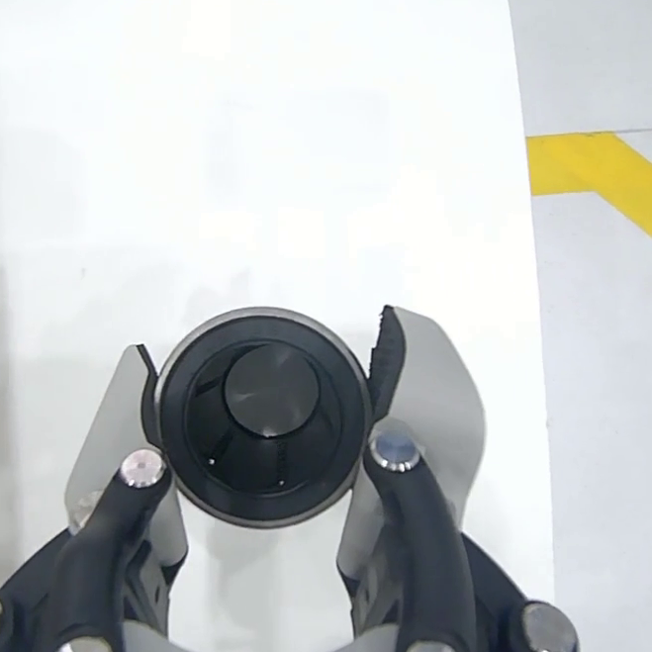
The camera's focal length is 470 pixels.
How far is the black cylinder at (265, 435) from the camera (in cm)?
10.4
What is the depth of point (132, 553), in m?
0.08
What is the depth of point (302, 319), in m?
0.10
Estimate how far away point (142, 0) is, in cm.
17.4
